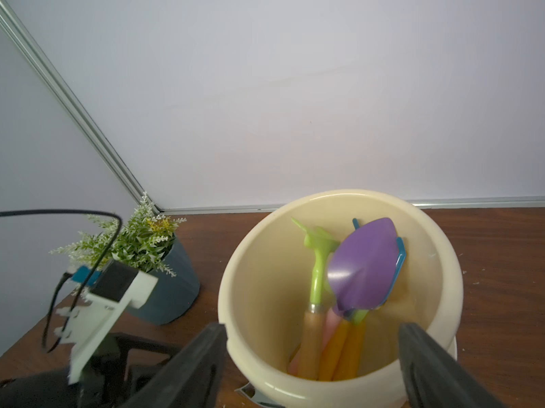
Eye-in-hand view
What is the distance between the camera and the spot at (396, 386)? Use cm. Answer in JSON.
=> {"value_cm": 13.7}
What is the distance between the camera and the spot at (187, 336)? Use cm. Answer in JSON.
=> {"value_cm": 43.3}
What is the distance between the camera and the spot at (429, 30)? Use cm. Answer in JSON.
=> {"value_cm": 33.2}
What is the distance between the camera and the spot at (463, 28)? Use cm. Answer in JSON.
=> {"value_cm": 31.6}
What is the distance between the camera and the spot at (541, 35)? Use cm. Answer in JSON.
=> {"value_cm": 28.6}
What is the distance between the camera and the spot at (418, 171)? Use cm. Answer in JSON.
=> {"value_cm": 44.8}
